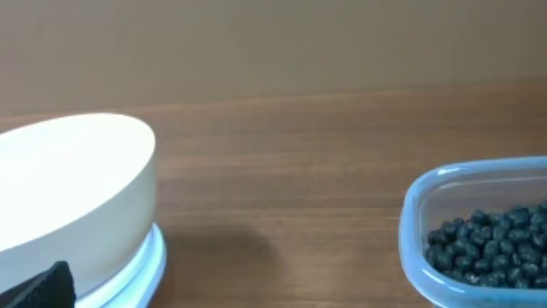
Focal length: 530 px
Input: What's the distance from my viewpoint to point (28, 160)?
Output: 16.6 in
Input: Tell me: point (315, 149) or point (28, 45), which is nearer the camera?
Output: point (315, 149)
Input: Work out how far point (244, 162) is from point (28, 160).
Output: 7.4 in
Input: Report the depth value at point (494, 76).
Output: 22.9 in
